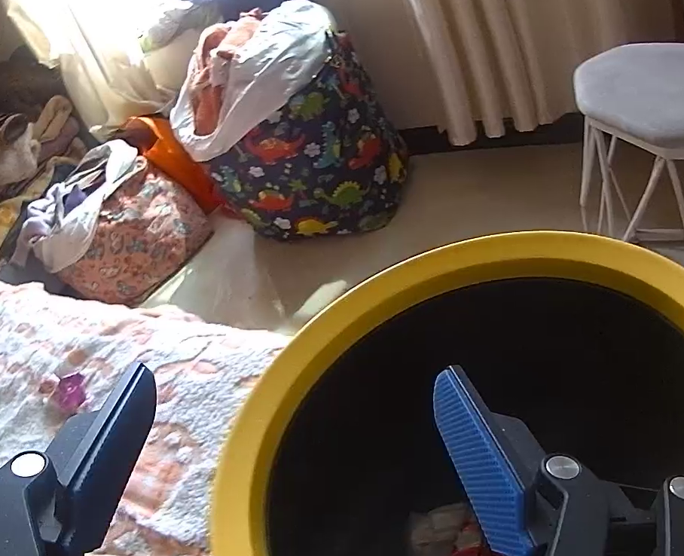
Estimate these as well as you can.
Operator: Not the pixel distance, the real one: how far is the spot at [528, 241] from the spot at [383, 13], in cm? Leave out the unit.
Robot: 109.4
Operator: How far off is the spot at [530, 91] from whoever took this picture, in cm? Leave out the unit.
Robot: 104.4
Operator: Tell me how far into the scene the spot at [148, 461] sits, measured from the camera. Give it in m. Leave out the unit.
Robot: 0.257
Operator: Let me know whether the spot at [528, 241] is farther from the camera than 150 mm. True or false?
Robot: True.
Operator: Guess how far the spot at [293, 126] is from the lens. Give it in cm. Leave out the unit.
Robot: 101.3
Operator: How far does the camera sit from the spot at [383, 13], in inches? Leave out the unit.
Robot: 43.6
